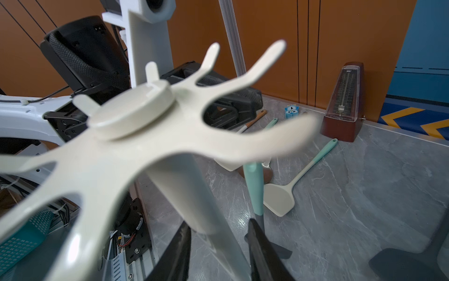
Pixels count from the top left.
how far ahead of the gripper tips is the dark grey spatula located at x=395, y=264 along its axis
8.8cm.
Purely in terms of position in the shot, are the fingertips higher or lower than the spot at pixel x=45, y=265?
Higher.
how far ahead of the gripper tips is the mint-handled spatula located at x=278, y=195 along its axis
24.0cm.
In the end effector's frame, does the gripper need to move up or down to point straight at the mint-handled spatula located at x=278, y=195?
Down.
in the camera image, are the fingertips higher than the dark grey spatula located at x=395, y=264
Yes.
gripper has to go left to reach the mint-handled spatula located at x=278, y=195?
No.
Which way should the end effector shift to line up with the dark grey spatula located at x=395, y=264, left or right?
Right.
